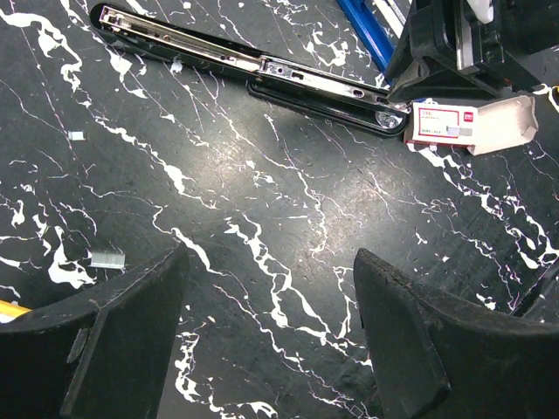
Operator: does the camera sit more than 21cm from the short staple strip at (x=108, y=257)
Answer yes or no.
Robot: yes
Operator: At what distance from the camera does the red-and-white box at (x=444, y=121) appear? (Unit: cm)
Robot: 32.6
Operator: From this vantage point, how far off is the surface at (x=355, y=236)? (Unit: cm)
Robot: 33.3
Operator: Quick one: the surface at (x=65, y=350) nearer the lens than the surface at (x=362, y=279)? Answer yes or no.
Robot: yes
